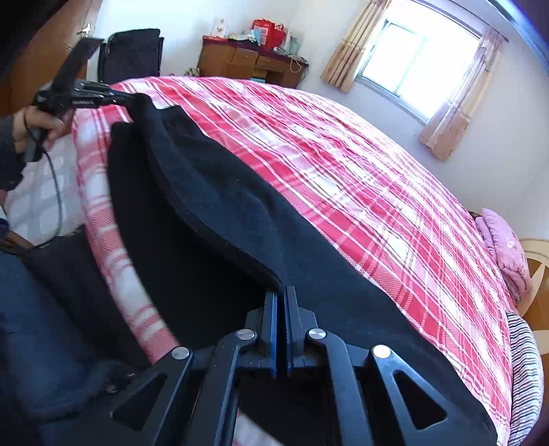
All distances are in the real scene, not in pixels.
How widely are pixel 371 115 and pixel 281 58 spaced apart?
3.831ft

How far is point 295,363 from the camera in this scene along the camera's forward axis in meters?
0.065

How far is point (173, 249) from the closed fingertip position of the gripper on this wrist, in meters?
0.103

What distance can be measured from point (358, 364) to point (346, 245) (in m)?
0.225

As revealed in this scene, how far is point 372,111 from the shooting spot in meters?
1.848

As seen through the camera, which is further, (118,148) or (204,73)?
(204,73)

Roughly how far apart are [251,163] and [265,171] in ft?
0.087

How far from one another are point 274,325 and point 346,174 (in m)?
0.415

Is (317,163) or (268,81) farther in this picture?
(268,81)

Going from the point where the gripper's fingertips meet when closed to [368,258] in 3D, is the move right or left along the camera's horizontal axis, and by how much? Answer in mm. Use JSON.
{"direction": "right", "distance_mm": 127}

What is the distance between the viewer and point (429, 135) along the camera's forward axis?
1.472m

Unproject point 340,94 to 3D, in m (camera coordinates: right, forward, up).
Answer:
(0.753, 1.973, 1.645)

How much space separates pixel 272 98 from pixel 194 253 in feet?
2.238

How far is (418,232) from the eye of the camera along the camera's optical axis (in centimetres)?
39.9

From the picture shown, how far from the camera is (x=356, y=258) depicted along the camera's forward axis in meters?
0.263

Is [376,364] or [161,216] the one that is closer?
[376,364]

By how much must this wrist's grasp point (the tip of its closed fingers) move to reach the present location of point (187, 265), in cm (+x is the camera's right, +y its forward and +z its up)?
(-7.7, 3.8, 1.1)

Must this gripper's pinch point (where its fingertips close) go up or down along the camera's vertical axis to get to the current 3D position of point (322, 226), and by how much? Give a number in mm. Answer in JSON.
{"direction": "up", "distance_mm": 50}

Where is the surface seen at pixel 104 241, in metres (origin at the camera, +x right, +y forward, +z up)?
(-0.163, 0.151, -0.005)

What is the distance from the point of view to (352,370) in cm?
5.5

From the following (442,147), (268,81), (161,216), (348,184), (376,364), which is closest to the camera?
(376,364)

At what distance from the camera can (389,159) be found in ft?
2.350

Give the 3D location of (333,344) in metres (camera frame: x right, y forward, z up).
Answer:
(0.022, 0.070, -0.041)

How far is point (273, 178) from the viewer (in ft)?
1.050

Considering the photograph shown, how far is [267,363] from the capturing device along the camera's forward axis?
6.5 cm

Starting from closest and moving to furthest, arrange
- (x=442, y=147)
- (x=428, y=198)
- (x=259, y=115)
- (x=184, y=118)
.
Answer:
(x=184, y=118) < (x=259, y=115) < (x=428, y=198) < (x=442, y=147)

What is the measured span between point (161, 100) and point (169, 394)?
0.542 meters
